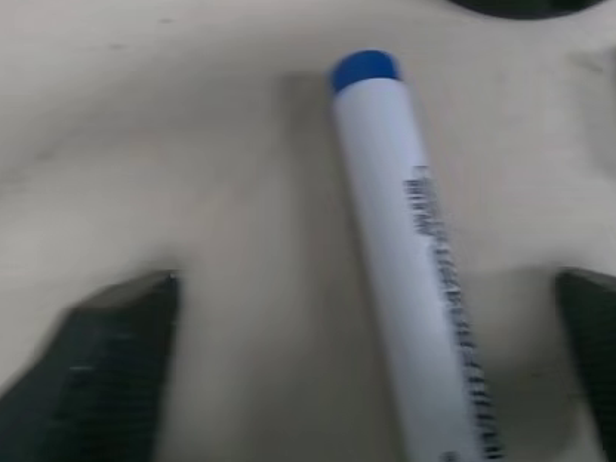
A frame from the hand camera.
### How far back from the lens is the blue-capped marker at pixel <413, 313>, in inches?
3.5 inches from the camera.

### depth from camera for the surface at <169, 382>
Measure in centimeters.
Maybe 9.6 centimeters.

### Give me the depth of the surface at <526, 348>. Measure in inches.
Close to 3.9 inches.

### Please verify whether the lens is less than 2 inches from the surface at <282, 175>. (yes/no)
No

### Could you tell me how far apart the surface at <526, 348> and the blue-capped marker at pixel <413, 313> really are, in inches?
Around 1.0 inches, point to point.

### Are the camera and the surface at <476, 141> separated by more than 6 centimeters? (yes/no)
Yes

